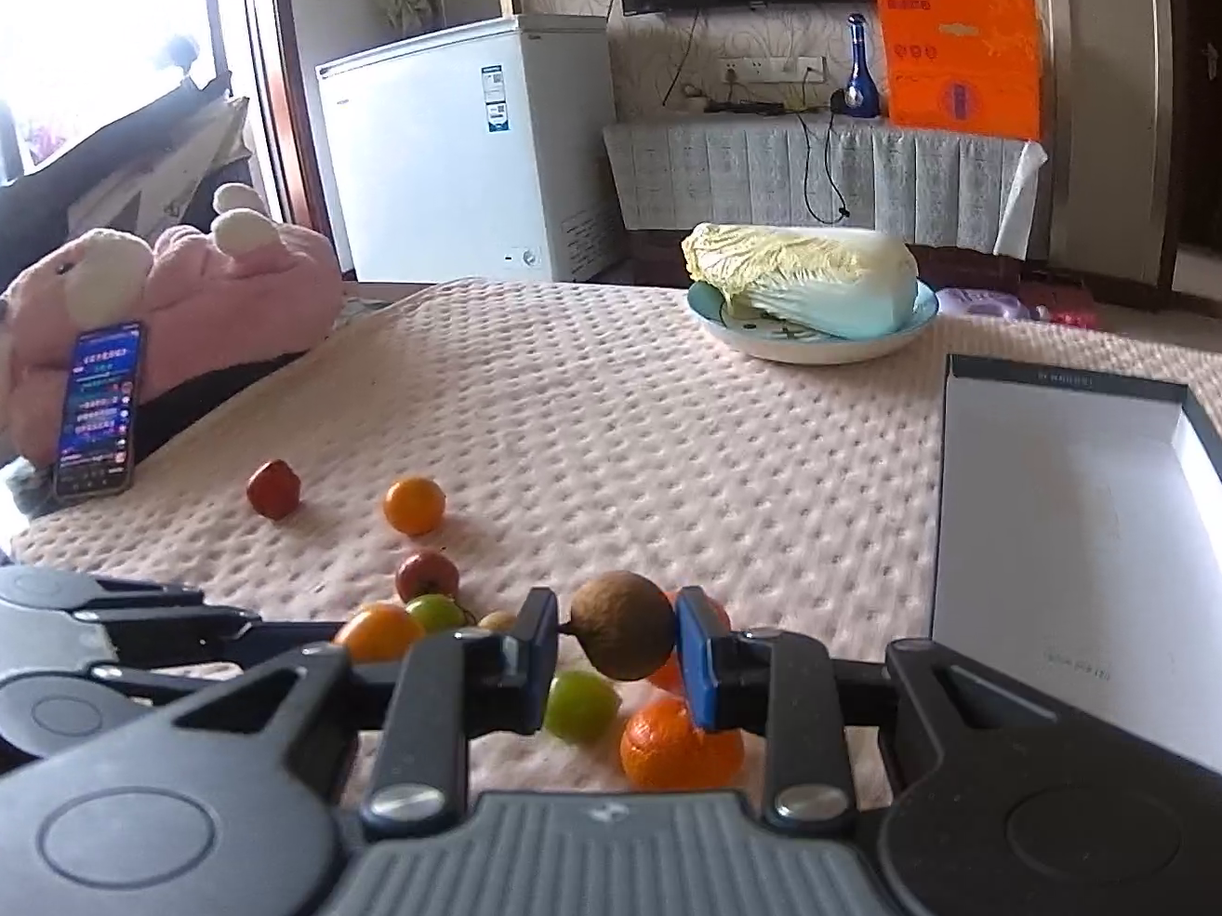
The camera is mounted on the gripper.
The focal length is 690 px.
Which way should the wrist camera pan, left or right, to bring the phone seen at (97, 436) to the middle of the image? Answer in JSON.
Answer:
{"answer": "left"}
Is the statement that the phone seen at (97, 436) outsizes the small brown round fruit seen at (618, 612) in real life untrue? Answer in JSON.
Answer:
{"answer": "no"}
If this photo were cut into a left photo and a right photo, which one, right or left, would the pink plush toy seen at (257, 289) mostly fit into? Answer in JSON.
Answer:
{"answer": "left"}
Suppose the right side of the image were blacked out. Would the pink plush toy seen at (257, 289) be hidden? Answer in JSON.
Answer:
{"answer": "no"}
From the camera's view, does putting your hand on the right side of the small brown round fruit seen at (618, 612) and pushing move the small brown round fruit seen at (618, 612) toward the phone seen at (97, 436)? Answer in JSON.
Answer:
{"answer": "yes"}
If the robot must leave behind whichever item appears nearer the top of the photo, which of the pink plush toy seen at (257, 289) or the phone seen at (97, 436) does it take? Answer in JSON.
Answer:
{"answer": "the phone"}
